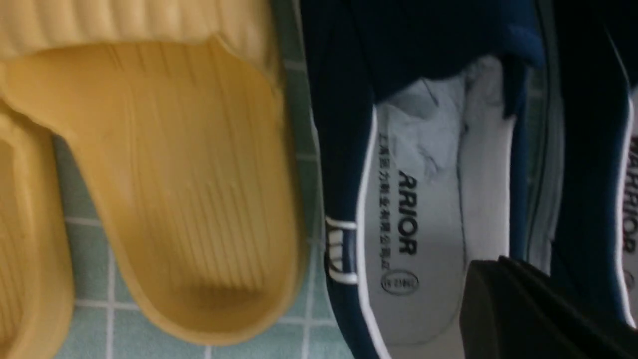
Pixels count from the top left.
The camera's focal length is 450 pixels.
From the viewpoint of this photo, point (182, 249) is 8 in away.
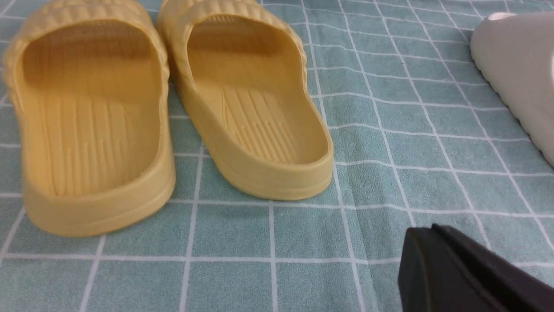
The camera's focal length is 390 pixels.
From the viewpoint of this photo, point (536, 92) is 13 in away.
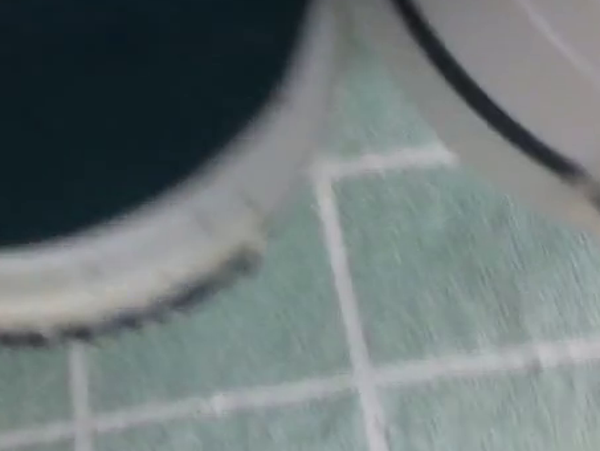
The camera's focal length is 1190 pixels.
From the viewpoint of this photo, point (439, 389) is 8 in away.
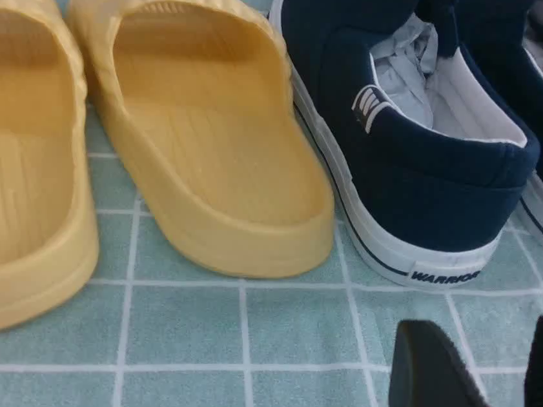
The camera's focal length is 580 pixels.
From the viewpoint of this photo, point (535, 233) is 12 in away.
